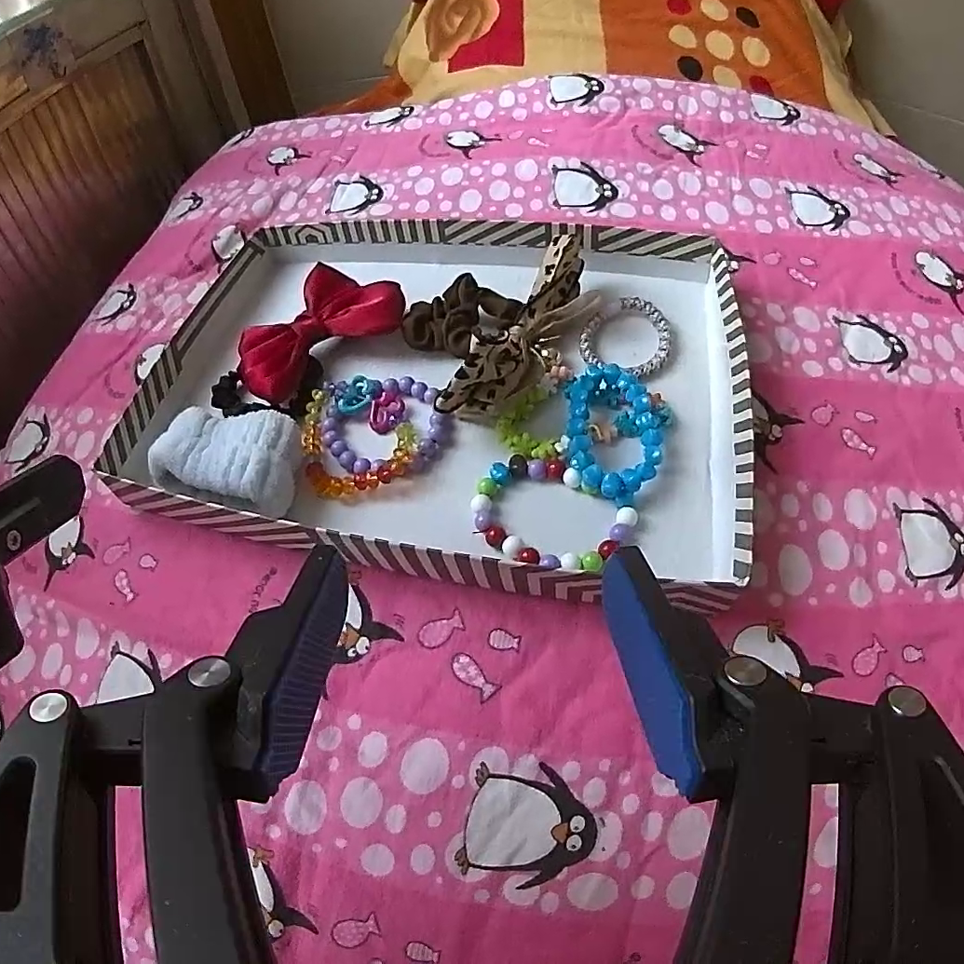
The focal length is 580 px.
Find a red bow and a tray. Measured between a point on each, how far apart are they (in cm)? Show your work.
Red bow: at (339, 305), depth ≈ 34.1 cm
Tray: at (706, 386), depth ≈ 29.6 cm
Gap in the image plane ≈ 21.5 cm
Depth gap = 34.1 − 29.6 = 4.5 cm
Distance = √(gap in the image plane² + depth gap²) = √(21.5² + 4.5²) = 22.0 cm
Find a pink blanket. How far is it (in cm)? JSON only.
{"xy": [924, 545], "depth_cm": 21.6}
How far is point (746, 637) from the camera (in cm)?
21.1
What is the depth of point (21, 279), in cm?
45.6
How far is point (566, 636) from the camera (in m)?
0.225
